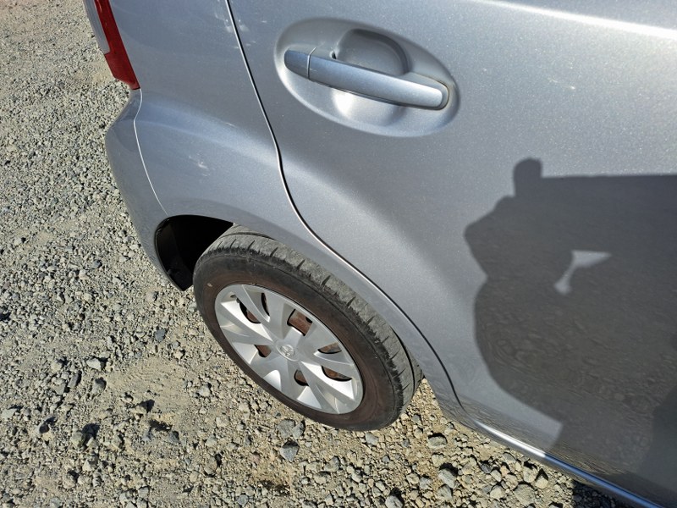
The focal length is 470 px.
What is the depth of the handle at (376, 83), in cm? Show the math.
Edge pixels: (283, 59), (448, 100)
Real span ≈ 20.0 cm
Span in the image = √((448 - 283)² + (100 - 59)²) = 170 px
Depth = focal length · real span / span in the image = 470 · 20.0 / 170 = 55.3 cm
